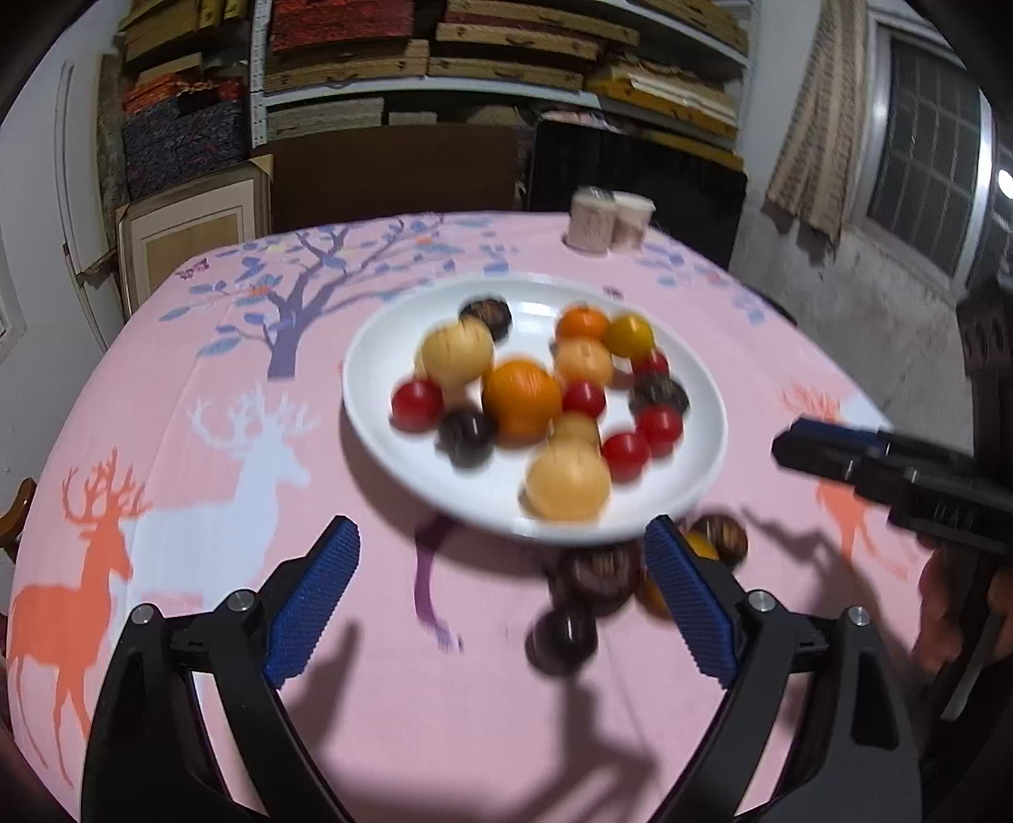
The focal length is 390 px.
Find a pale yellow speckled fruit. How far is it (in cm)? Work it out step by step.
Pixel: (568, 484)
Opposite edges: (525, 481), (610, 481)
Size in the image = 610 - 525 = 85 px
Actual size ≈ 4.2 cm
Depth = focal length * actual size / size in the image = 390 * 4.2 / 85 = 19.3 cm
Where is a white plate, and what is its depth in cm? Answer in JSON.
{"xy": [381, 352], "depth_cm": 26.0}
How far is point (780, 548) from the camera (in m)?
0.196
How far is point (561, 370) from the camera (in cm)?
25.7
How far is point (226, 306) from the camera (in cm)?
33.3
